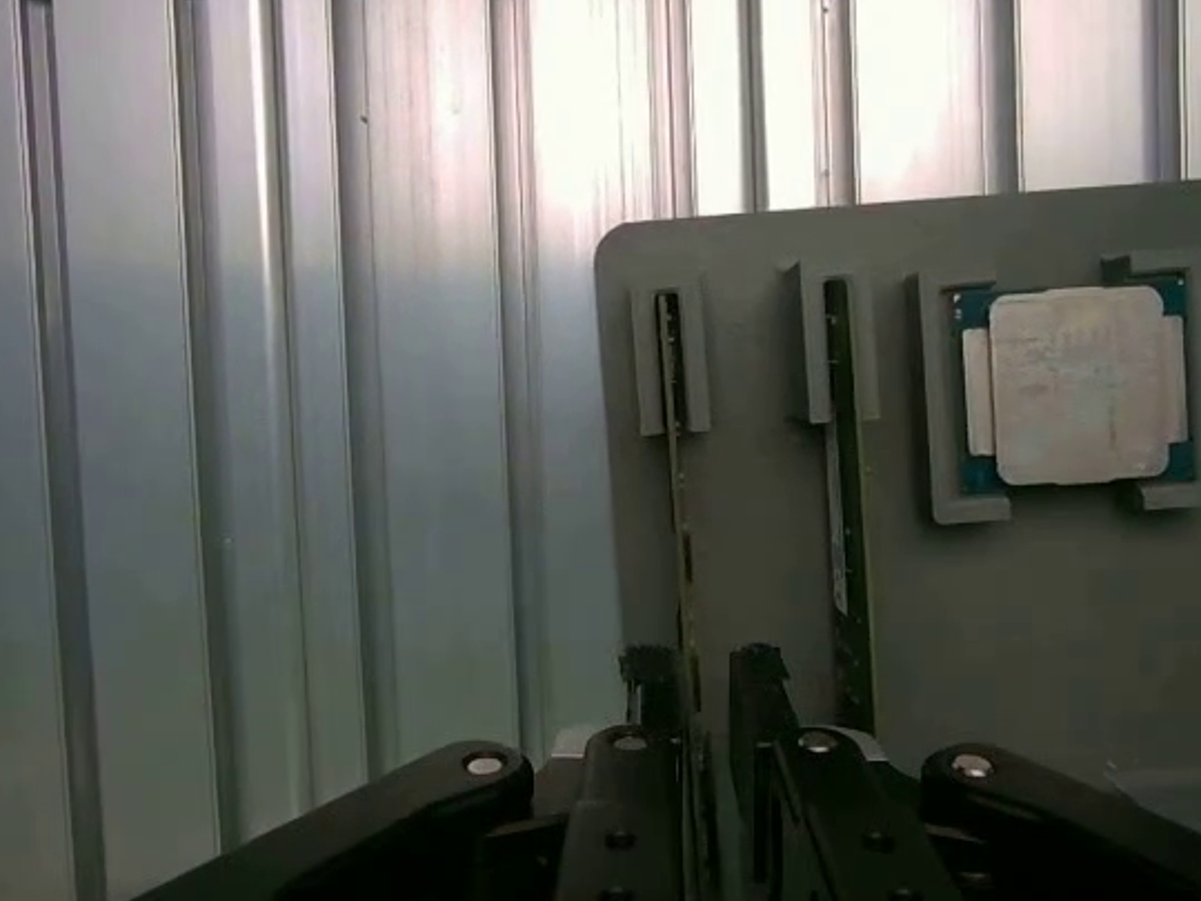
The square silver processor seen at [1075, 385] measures 4 cm across.
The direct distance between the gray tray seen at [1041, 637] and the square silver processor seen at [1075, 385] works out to 6 cm.
